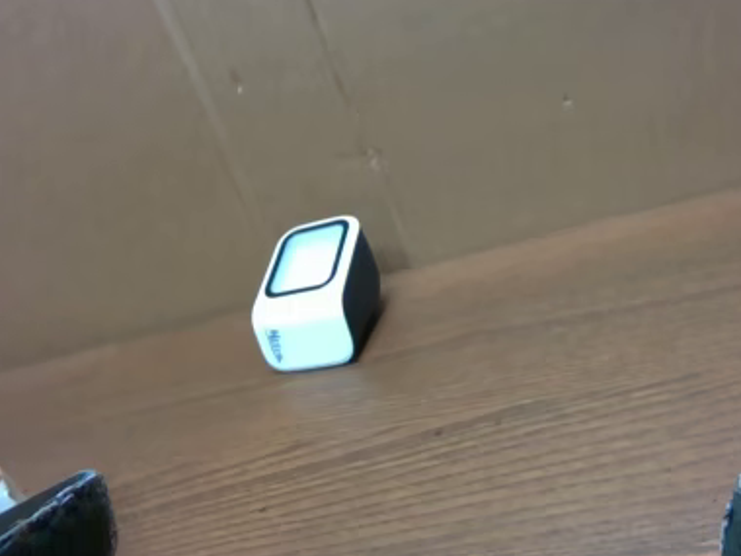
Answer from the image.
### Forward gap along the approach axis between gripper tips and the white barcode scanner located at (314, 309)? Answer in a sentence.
Only counting the approach direction, the white barcode scanner located at (314, 309) is forward of the fingertip plane by 38.4 centimetres.

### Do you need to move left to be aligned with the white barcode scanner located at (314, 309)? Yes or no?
yes

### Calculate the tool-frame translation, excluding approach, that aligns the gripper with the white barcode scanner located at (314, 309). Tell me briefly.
It's 8.4 centimetres to the left and 16.8 centimetres down.

